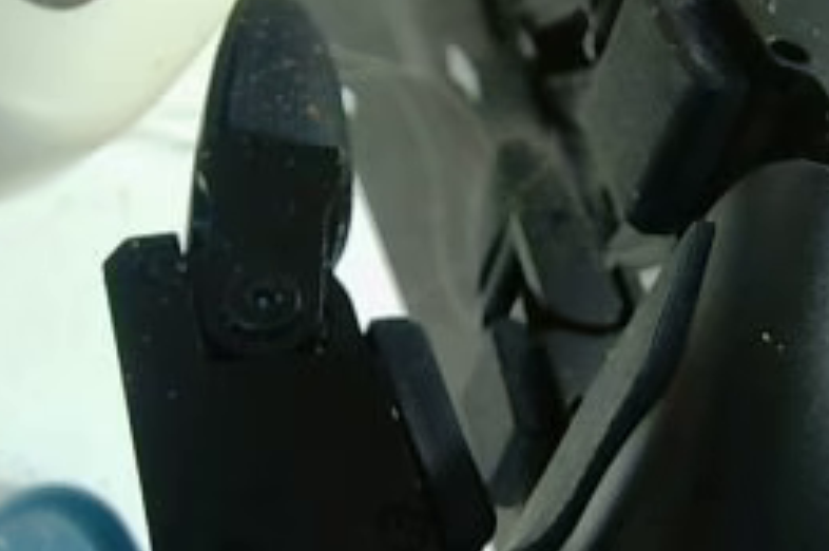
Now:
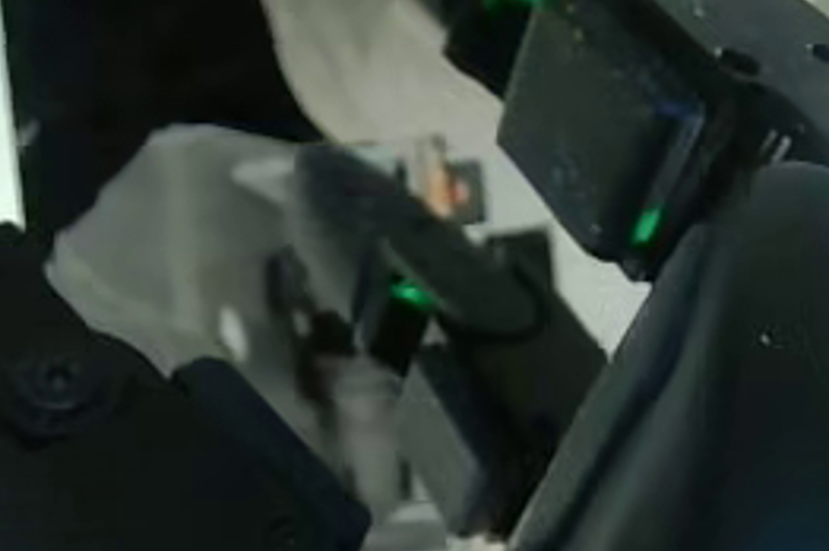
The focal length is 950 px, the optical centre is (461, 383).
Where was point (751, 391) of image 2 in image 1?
on the gripper
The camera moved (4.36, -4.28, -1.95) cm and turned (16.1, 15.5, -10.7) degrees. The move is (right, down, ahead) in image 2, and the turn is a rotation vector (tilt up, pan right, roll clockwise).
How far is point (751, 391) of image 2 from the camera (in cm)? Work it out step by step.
Match in image 1: it moves with the camera, so can't triangulate
Depth by eye ≈ 6.2 cm
